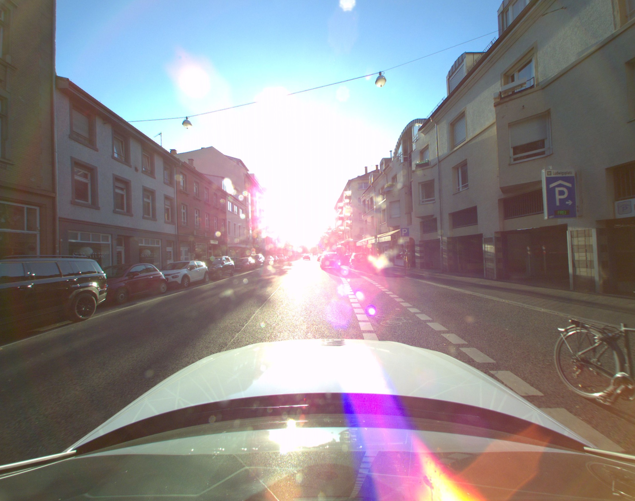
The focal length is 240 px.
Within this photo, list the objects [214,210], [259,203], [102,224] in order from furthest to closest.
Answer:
[259,203], [214,210], [102,224]

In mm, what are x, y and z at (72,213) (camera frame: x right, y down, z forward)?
(-11733, -1657, 11194)

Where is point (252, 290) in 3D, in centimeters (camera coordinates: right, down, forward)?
(-307, 180, 1046)

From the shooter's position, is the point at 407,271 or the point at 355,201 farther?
the point at 355,201

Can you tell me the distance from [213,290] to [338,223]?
62.7m

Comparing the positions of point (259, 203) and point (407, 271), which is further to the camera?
point (259, 203)

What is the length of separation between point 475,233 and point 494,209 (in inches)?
77.5

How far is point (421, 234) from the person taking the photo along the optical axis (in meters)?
19.2

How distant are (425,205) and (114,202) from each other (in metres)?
19.8

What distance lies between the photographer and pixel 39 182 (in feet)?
32.4

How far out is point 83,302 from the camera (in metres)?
6.40

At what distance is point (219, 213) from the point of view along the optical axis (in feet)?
96.4

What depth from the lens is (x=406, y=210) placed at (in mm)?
21965

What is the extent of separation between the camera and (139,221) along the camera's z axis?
51.0 feet

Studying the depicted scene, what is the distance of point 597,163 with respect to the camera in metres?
7.31

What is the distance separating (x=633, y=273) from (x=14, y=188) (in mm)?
25445

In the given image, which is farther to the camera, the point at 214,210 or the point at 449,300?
the point at 214,210

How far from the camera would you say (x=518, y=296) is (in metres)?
7.58

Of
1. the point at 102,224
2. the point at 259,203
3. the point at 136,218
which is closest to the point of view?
the point at 102,224

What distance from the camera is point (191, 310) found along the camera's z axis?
692 centimetres

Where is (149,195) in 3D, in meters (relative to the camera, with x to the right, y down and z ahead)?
(-12.34, -3.78, 16.99)

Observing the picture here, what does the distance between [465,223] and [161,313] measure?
599 inches

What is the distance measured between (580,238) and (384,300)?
22.3 feet
